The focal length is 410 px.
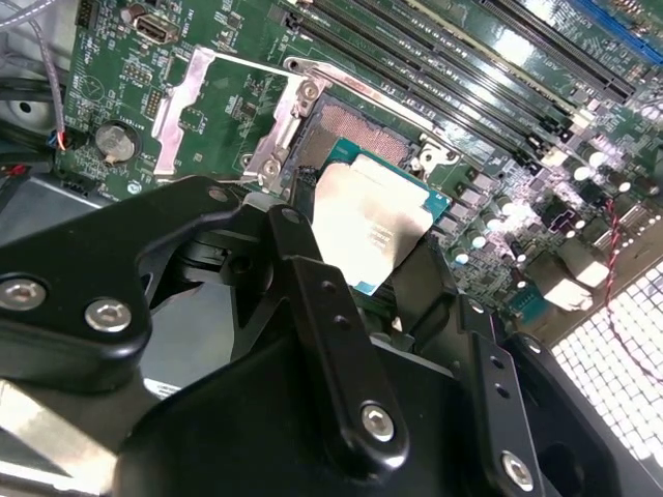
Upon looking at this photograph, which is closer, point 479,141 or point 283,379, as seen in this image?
point 283,379

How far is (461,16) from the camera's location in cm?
18.2

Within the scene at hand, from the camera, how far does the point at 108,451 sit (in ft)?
0.184

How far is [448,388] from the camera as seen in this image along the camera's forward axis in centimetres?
9.0

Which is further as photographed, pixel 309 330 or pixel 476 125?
pixel 476 125

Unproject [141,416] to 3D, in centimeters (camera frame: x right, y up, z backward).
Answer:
(-2.8, -2.6, -6.1)

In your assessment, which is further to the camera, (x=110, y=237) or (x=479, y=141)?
(x=479, y=141)

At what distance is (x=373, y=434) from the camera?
0.061 m

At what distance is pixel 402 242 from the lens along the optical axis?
16.3cm

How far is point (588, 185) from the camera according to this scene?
22.9 cm

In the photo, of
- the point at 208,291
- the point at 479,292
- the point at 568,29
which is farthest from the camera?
the point at 479,292

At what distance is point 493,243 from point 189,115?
191 millimetres

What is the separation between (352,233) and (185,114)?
0.115 m

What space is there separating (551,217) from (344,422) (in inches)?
8.47

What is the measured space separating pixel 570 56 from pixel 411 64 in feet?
0.242

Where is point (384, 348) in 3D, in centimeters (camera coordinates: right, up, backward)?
(1.2, -2.3, -9.2)

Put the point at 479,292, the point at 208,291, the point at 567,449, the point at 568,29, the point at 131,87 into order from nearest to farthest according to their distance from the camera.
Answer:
1. the point at 567,449
2. the point at 568,29
3. the point at 131,87
4. the point at 208,291
5. the point at 479,292

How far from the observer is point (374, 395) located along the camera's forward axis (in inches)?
2.66

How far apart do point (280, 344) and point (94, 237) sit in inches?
1.56

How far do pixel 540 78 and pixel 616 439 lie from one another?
16.6 centimetres

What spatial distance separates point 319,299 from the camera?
0.274 feet

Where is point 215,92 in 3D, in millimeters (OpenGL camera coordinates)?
(-57, 76, -205)

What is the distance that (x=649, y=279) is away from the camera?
0.215m
